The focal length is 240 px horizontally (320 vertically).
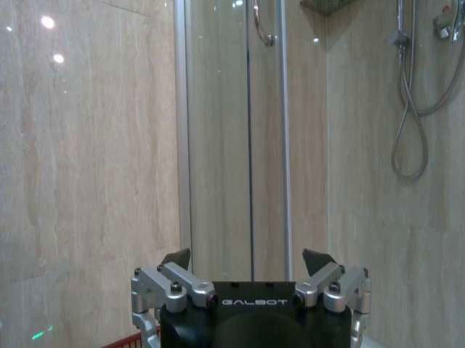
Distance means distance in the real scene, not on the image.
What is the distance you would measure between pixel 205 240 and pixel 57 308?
439mm

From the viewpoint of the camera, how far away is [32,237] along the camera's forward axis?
0.633 metres

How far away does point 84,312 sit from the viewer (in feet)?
2.305

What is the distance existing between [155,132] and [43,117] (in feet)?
0.971

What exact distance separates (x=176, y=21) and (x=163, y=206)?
48.5 cm

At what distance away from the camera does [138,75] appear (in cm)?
76.1

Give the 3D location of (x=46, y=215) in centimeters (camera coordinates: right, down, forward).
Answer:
(-51.3, 7.6, 64.8)

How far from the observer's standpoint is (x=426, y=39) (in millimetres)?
909

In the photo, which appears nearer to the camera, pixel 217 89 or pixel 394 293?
pixel 217 89

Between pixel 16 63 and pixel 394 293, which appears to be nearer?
pixel 16 63

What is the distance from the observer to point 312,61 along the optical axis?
1.211 m

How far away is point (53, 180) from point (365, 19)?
1.335 m

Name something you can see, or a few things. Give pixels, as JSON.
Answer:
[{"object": "hamper", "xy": [122, 341]}]

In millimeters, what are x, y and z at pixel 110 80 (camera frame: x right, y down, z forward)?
(-375, -227, 719)

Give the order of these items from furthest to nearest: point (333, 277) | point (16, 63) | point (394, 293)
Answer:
1. point (394, 293)
2. point (16, 63)
3. point (333, 277)

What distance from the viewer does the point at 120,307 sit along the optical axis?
2.485 ft

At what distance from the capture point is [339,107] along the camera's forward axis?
1.219 meters

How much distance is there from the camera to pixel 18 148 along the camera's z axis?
614 millimetres
